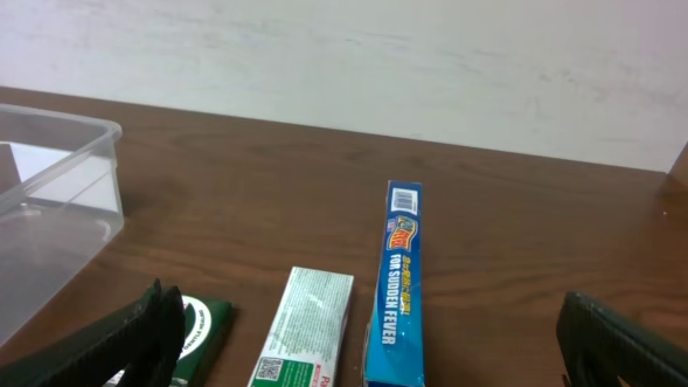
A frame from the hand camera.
Question: Is the gripper currently to the right of the container @ 61,206, so that it must move left? (yes/no)
Answer: Yes.

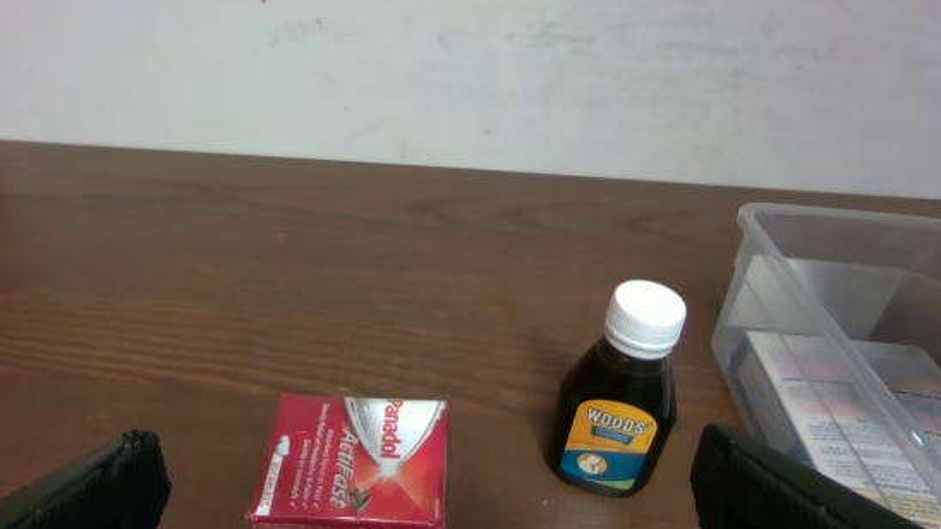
Question: Is the gripper currently to the right of the bottle, so that it must move left? (yes/no)
Answer: No.

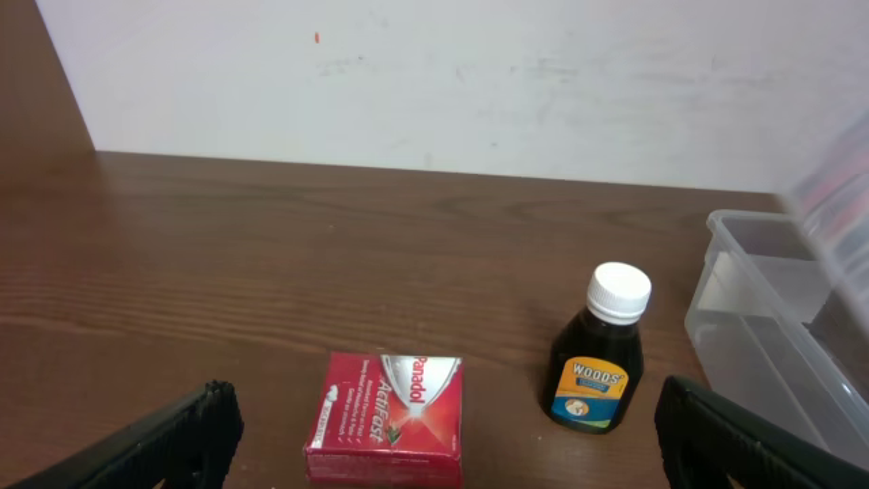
Question: Is the gripper currently to the right of the container @ 777,334, so that it must move left? (yes/no)
Answer: No.

